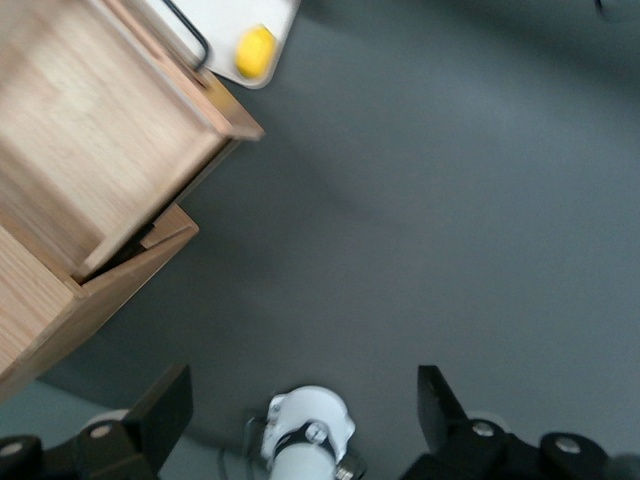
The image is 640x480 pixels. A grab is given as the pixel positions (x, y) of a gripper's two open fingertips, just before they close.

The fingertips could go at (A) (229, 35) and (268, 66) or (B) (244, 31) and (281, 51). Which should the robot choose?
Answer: B

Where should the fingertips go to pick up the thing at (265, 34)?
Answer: [[241, 33], [277, 68]]

